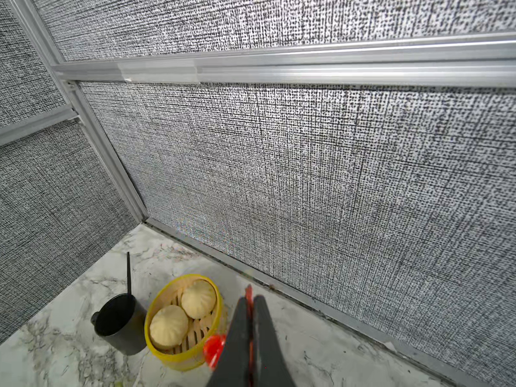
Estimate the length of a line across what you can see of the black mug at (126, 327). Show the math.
Real size ~ 12.2 cm
Edge pixels: (105, 303), (143, 348)
Apparent size = sqrt((143 - 105)**2 + (348 - 303)**2) = 59 px
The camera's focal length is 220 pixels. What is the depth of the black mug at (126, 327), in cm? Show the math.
Depth = focal length * real size / apparent size = 220 * 12.2 / 59 = 45.5 cm
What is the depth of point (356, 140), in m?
0.267
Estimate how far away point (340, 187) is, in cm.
31.2
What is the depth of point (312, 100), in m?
0.271
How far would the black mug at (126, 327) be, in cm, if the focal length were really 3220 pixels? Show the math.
Depth = focal length * real size / apparent size = 3220 * 12.2 / 59 = 665.8 cm
